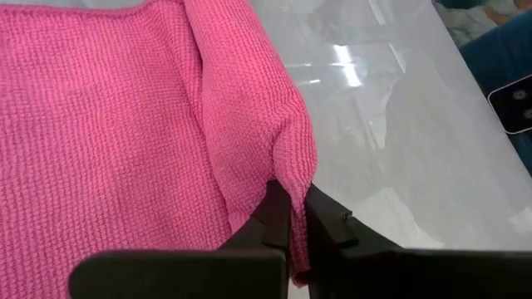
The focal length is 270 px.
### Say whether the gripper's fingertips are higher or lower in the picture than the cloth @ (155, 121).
lower

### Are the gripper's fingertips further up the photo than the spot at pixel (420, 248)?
yes

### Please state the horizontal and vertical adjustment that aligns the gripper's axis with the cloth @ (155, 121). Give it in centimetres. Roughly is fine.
left: 6 cm / up: 3 cm

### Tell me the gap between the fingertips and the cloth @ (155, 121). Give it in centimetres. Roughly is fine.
7 cm

